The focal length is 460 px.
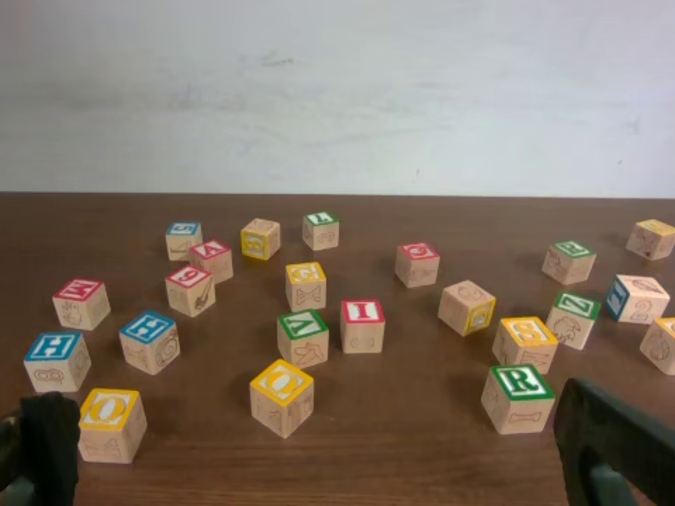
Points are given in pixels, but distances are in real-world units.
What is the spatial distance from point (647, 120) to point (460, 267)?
347mm

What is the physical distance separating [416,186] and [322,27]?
23.7 cm

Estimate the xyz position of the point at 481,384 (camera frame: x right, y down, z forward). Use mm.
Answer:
(104, 96, 340)

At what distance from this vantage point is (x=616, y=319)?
414mm

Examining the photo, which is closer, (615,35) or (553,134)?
(615,35)

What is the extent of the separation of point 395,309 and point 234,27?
1.214 feet

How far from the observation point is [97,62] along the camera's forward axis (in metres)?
0.526

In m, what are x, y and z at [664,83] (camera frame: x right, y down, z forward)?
(0.397, -0.207, 0.583)

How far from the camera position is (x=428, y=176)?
0.627m

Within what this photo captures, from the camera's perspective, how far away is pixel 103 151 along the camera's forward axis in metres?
0.582

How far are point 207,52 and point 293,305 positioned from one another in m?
0.333

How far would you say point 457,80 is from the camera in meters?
0.565

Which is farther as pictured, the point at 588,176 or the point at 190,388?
the point at 588,176

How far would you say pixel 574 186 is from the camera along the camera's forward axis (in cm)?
64.9

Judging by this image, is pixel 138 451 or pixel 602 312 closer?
pixel 138 451

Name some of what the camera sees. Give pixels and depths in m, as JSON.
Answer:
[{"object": "yellow cube", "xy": [305, 276], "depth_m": 0.396}, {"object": "white wall", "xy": [303, 85], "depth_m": 0.555}]

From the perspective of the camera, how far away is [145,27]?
51.0 centimetres

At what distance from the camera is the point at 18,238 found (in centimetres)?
49.4
